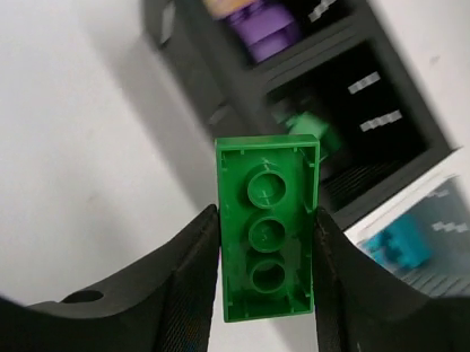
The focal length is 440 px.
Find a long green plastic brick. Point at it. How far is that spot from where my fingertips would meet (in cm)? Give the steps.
Where the fingertips would meet: pixel (266, 216), depth ≈ 14.9 cm
Long green plastic brick: pixel (268, 174), depth ≈ 13.9 cm
Forward = object depth - fingertip depth = 13.9 - 14.9 = -1.0 cm
Right of the fingertips ≈ 0.1 cm
Down from the fingertips ≈ -1.4 cm
Distance = √(forward² + right² + down²) = √((-1.0)² + 0.1² + (-1.4)²) = 1.7 cm
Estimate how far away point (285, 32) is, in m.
0.295
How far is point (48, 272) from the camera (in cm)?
31.9
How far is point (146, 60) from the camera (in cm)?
35.0
